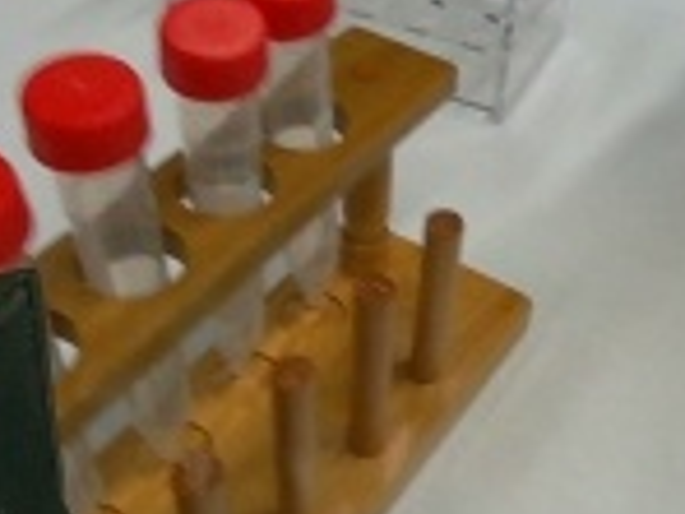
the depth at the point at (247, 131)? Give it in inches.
Around 8.1 in.
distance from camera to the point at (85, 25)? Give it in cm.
I'd say 43.9 cm.
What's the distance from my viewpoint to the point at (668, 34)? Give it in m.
The depth is 0.447 m.
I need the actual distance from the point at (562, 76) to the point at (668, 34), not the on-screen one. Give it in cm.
Roughly 6.6 cm.
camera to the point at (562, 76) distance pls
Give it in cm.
42.1 cm or so.
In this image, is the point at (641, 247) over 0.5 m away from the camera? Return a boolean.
False
